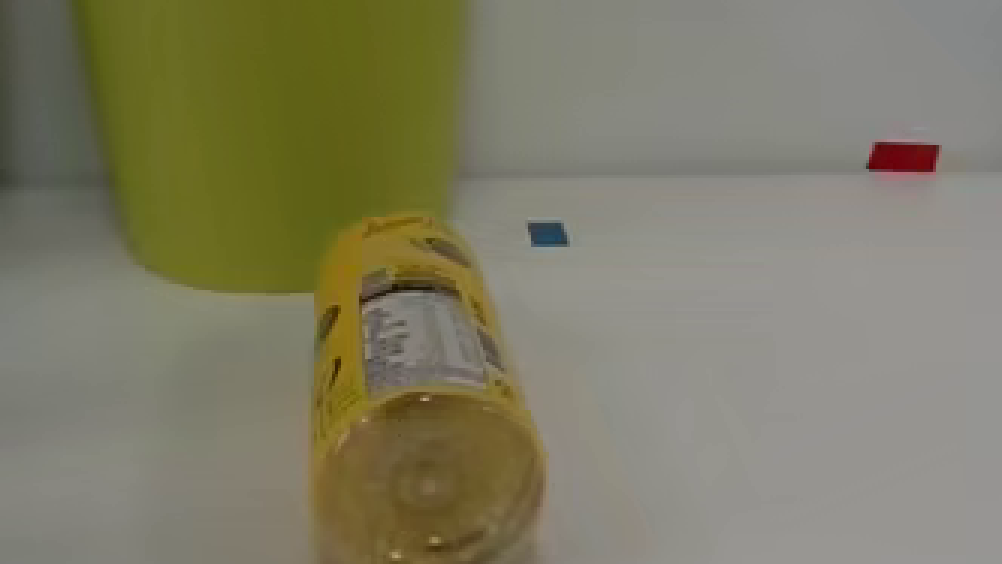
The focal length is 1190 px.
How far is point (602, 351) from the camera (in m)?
0.486
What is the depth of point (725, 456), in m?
0.411
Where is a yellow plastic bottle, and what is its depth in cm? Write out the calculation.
Position in the image: (424, 438)
Endpoints: (315, 402), (523, 402)
Apparent size = 523 - 315 = 208 px
Real size ≈ 5.8 cm
Distance from the camera = focal length * real size / apparent size = 1190 * 5.8 / 208 = 33.2 cm
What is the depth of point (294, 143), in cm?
49.9
